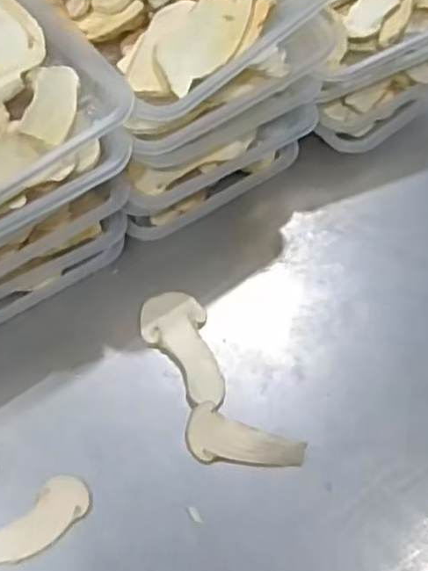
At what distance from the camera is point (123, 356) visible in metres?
0.415

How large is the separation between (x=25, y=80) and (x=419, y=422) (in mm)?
285

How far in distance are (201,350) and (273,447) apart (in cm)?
7.1

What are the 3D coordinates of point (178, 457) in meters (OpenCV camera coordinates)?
(-0.020, 0.096, 0.388)

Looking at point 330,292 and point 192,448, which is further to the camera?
point 330,292

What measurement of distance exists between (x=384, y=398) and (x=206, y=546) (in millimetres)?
135

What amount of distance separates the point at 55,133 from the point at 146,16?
0.287 ft

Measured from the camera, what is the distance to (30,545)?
1.174ft

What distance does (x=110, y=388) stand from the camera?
1.325 ft

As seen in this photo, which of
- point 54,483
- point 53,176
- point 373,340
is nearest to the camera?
point 53,176

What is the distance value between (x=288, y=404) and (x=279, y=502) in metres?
0.057

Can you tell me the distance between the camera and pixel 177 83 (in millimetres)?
356

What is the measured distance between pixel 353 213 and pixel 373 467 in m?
0.171

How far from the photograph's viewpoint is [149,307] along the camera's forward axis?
429mm

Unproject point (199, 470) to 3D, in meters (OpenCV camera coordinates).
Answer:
(-0.009, 0.102, 0.386)

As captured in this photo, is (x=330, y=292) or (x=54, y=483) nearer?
(x=54, y=483)

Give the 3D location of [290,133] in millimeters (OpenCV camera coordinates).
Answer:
(46, -93, 439)

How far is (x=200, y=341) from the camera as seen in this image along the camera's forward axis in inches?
16.67

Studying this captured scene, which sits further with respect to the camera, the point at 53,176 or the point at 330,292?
the point at 330,292

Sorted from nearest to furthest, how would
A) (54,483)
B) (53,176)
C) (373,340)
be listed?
(53,176) < (54,483) < (373,340)

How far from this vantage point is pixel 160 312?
42.8 centimetres

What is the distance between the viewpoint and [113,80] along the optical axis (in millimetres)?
357

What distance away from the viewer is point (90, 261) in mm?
432
